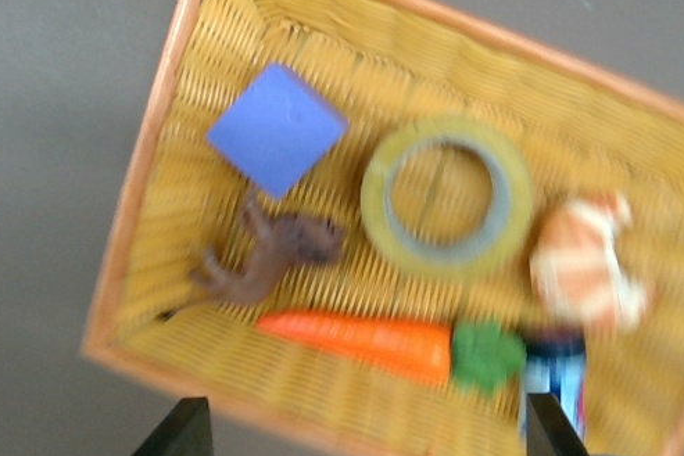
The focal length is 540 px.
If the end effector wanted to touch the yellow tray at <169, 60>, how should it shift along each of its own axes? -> left by 12.4 cm, up by 12.7 cm and forward by 16.2 cm
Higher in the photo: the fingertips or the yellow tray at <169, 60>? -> the yellow tray at <169, 60>
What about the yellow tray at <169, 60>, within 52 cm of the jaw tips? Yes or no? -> yes
